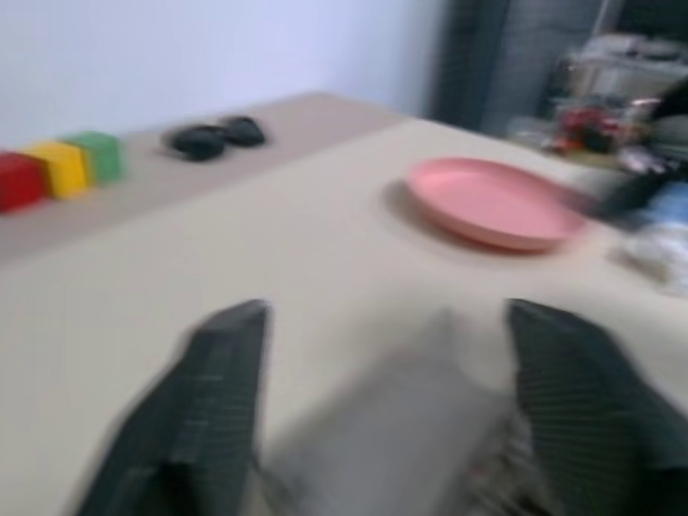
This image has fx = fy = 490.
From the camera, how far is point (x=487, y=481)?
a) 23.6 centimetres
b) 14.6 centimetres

a

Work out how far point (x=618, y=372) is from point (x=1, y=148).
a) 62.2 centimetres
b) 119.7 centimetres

a

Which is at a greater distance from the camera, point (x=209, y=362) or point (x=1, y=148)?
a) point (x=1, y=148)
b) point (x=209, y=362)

a

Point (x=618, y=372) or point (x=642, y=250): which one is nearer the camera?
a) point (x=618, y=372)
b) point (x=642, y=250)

a

